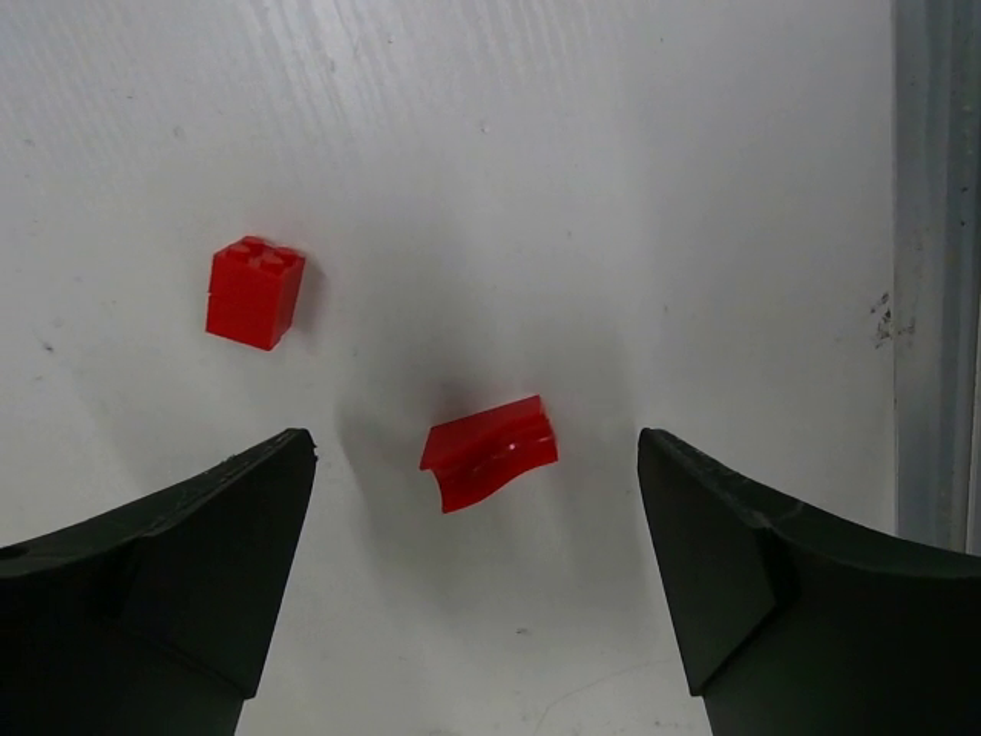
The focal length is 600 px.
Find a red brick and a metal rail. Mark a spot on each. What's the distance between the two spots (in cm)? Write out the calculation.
Red brick: pixel (255, 292), depth ≈ 13.5 cm
Metal rail: pixel (935, 276), depth ≈ 13.9 cm
Difference in the image plane ≈ 15.7 cm
Depth difference = 13.9 − 13.5 = 0.4 cm
Distance = √(difference in the image plane² + depth difference²) = √(15.7² + 0.4²) = 15.7 cm
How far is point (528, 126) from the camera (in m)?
0.129
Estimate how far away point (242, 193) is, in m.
0.139
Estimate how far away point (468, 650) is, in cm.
20.2
